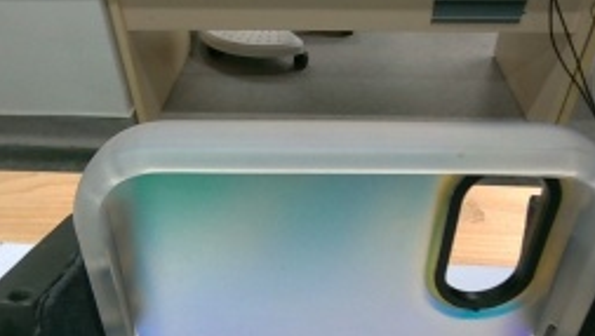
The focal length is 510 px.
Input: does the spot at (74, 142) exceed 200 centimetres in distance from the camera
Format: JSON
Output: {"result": false}
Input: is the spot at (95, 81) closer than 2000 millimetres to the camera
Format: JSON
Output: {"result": true}
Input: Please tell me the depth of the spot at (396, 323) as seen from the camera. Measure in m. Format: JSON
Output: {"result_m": 0.079}
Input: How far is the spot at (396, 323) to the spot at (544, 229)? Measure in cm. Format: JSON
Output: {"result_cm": 2.6}
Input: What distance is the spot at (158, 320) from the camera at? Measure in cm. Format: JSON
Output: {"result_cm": 7.6}
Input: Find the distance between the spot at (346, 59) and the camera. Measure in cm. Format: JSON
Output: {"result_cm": 192.9}
